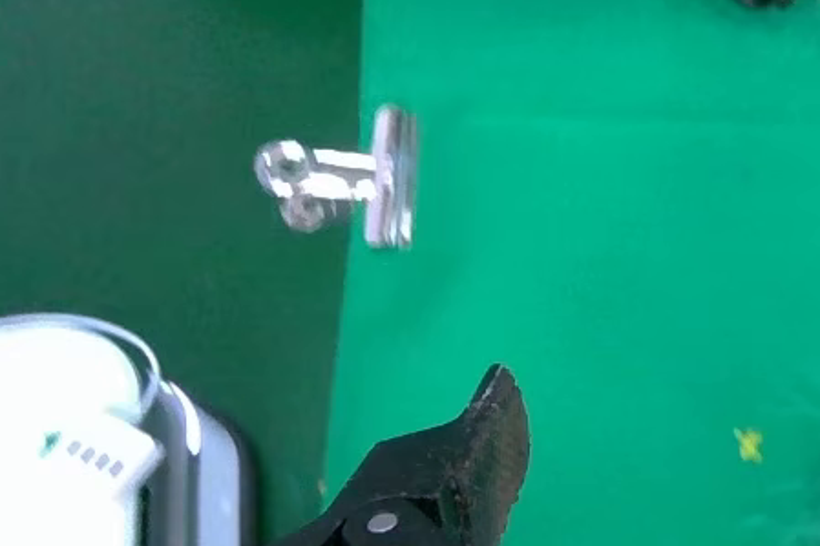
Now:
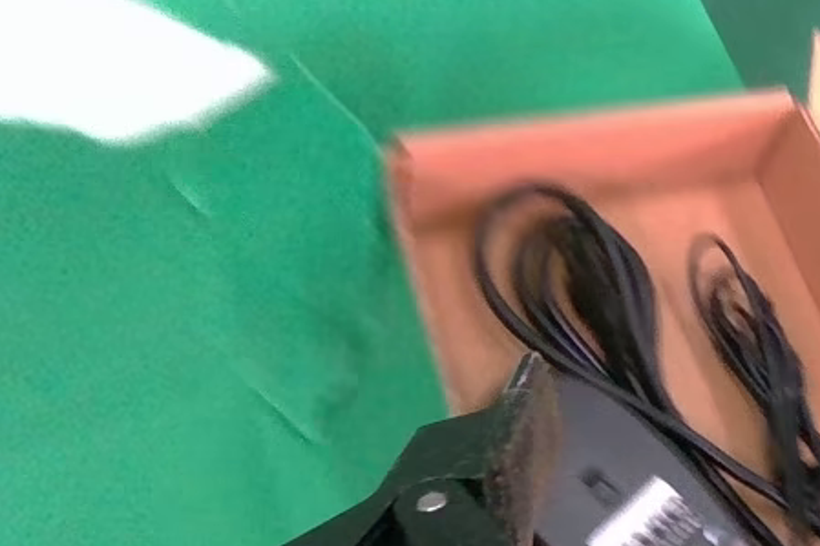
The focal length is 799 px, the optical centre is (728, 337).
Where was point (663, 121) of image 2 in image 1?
out of view
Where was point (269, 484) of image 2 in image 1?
out of view
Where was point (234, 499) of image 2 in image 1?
out of view
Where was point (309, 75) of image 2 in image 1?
out of view
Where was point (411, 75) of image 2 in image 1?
out of view
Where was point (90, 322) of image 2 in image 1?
out of view
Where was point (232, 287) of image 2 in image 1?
out of view
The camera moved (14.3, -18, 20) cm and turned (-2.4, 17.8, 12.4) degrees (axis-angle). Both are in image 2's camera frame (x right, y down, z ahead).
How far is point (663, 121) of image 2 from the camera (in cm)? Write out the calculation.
Same point in image 1: out of view, so can't triangulate
Depth by eye ≈ 33.1 cm
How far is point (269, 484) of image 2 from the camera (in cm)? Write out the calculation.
Same point in image 1: out of view, so can't triangulate
Depth by eye ≈ 27.5 cm
